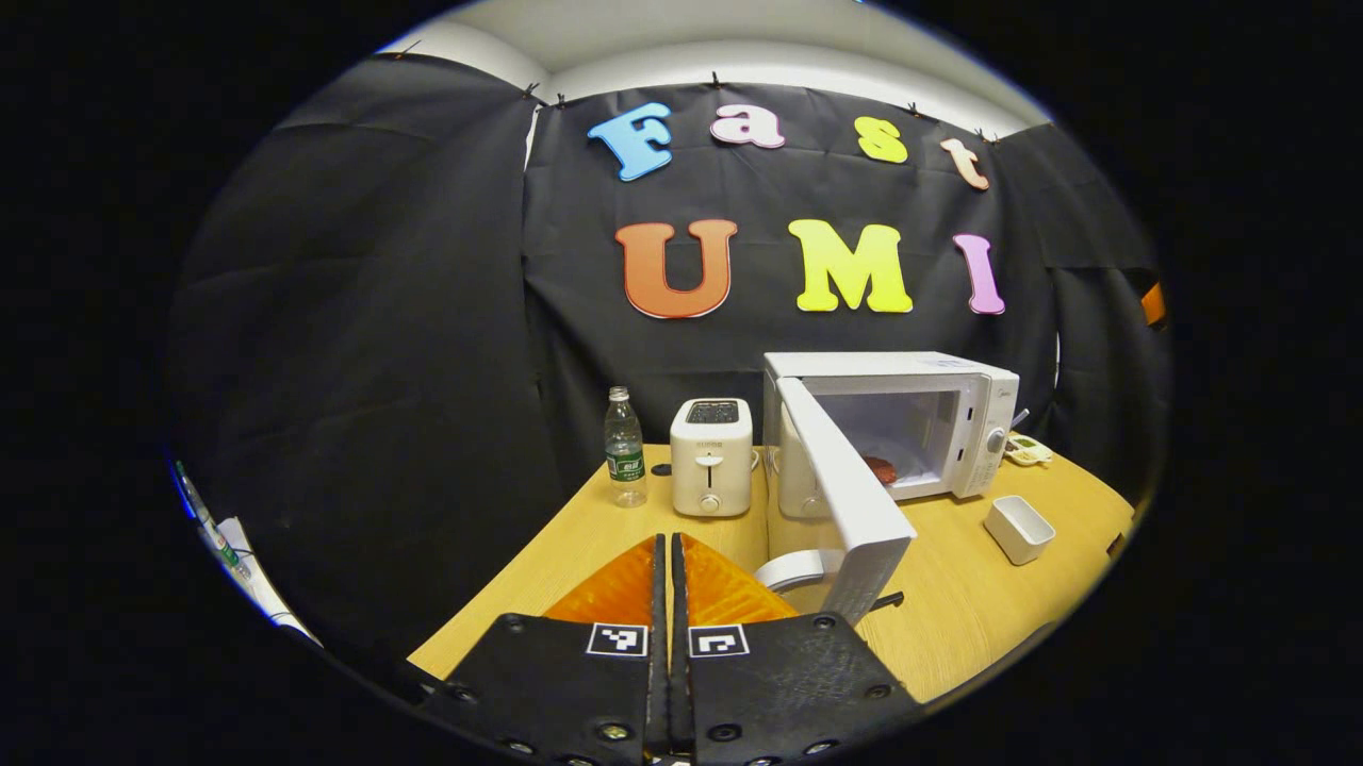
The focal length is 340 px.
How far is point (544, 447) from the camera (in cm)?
83.6
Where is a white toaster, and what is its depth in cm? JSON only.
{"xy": [711, 423], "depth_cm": 48.3}
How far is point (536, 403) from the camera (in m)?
0.811
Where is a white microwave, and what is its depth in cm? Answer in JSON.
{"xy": [901, 413], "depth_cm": 55.0}
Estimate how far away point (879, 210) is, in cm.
71.8
